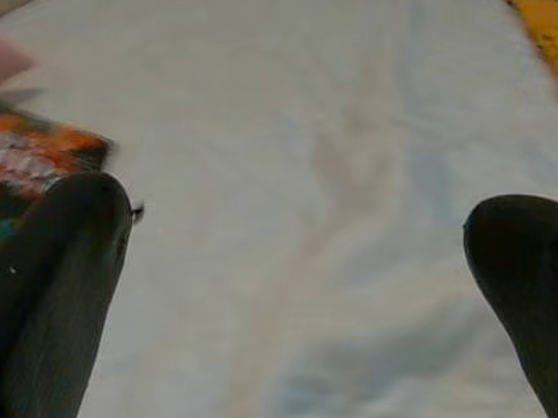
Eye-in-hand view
Which would the camera see as farther away: the point at column 296, row 195 or the point at column 255, row 73?
Answer: The point at column 255, row 73
Which would the camera see as farther away: the point at column 23, row 16 or the point at column 173, row 163?
Answer: The point at column 23, row 16
Which would the camera see as farther away: the point at column 280, row 233 or the point at column 89, row 307?
Answer: The point at column 280, row 233
distance from camera to the point at column 320, row 230? A rough figure will do. Don't use digits.
Answer: Thirty-eight centimetres
What distance separates the point at column 280, row 233 from the point at column 255, row 73? A rough figure will do. Don't use digits.
Answer: Twenty-nine centimetres
